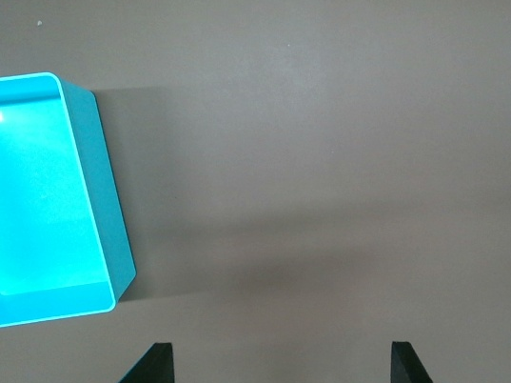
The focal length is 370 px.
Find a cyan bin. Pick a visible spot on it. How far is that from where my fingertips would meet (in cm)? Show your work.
Where the fingertips would meet: at (284, 349), depth ≈ 16.4 cm
Cyan bin: at (67, 260), depth ≈ 58.7 cm
Forward = object depth − fingertip depth = 58.7 − 16.4 = 42.3 cm
Right of the fingertips ≈ -37.6 cm
Down from the fingertips ≈ 1.9 cm
Total distance = √(forward² + right² + down²) = √(42.3² + (-37.6)² + 1.9²) = 56.6 cm
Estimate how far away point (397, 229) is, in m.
0.61
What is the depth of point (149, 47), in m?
0.52
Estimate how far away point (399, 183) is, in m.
0.59
